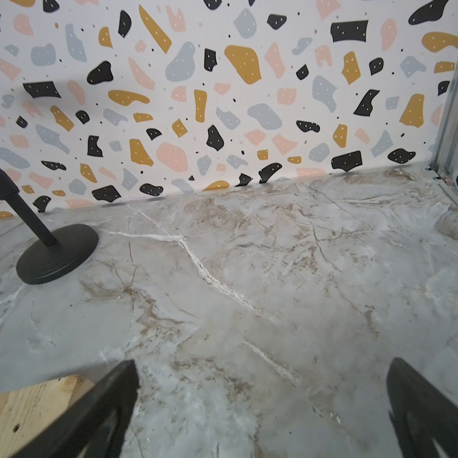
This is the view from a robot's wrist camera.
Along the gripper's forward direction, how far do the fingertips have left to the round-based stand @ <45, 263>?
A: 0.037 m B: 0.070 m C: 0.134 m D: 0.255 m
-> D
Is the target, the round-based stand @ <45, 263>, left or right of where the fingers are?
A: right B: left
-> B
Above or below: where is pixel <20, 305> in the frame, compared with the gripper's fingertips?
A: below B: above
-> B
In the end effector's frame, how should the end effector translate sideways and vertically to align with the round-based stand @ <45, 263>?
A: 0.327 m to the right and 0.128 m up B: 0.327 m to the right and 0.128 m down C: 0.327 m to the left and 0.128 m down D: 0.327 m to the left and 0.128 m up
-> C
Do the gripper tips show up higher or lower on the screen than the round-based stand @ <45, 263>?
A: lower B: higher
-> A
